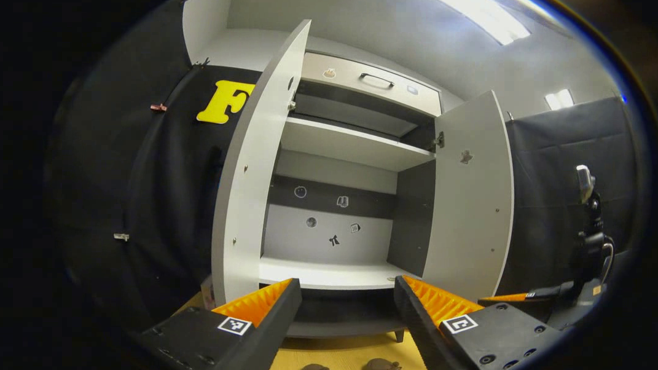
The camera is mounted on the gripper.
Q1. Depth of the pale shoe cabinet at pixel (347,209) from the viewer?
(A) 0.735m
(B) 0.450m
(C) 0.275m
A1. (A)

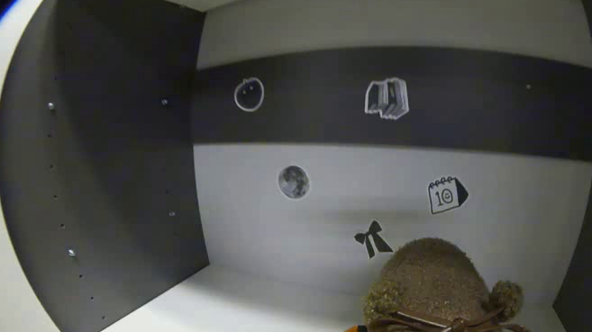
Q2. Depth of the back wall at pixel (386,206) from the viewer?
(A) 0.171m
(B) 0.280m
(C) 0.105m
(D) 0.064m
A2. (B)

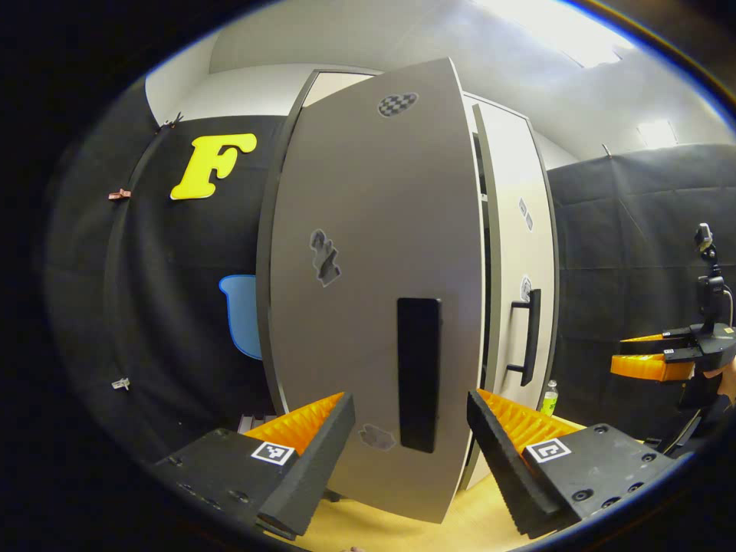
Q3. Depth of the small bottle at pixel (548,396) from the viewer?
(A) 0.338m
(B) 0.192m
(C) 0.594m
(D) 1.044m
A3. (C)

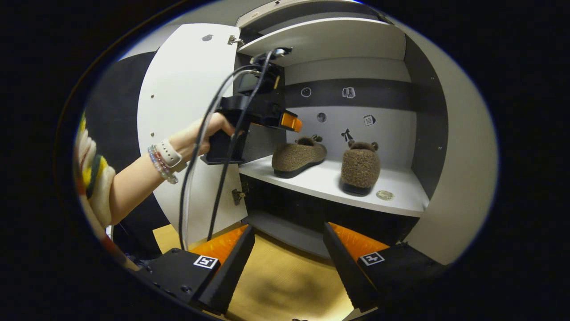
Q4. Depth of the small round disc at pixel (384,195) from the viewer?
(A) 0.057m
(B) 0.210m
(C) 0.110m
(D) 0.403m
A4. (B)

